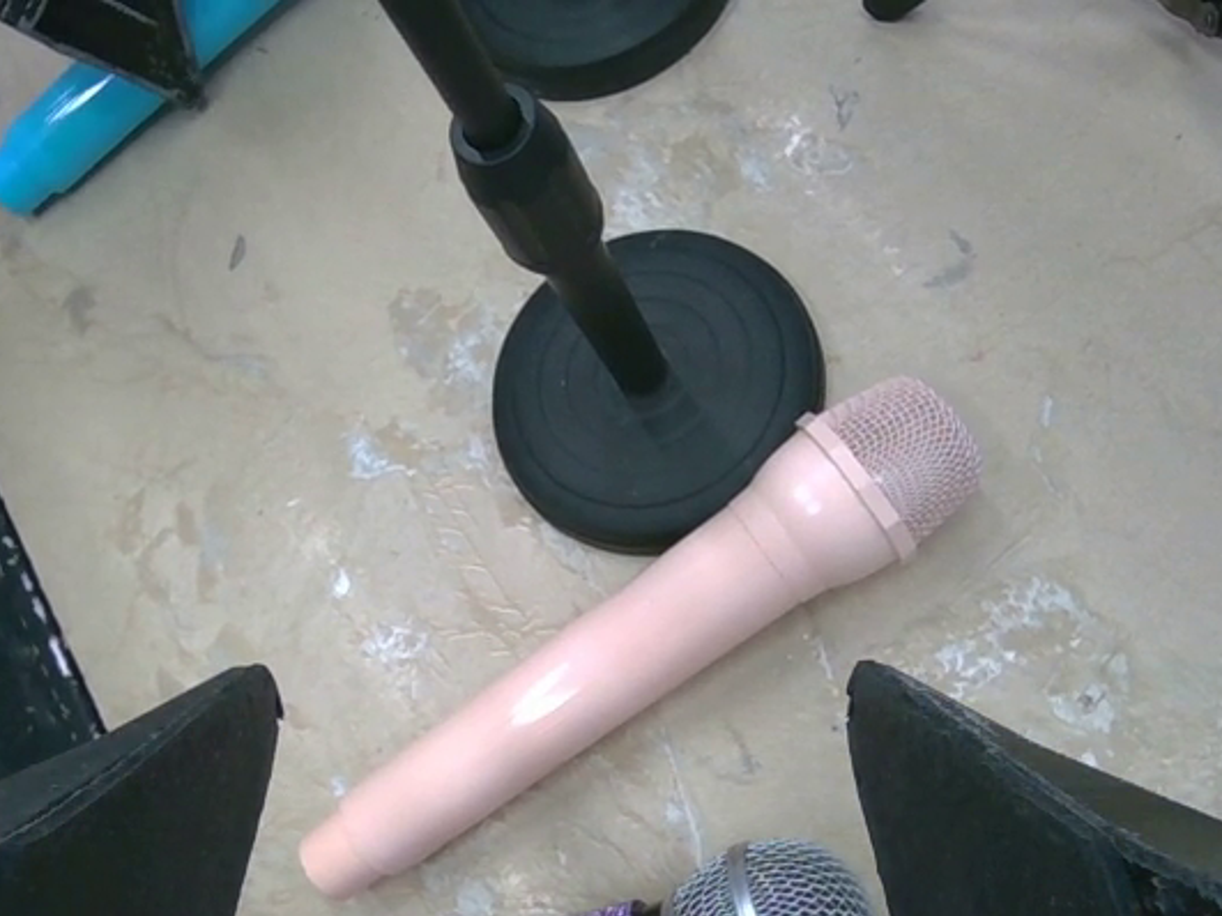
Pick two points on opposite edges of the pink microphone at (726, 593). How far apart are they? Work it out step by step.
Physical size ≈ 21.6 cm
Endpoints: (377, 880), (952, 409)
Apparent size = √((952 - 377)² + (880 - 409)²) = 743 px
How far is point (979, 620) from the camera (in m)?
0.291
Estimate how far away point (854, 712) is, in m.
0.145
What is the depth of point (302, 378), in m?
0.380
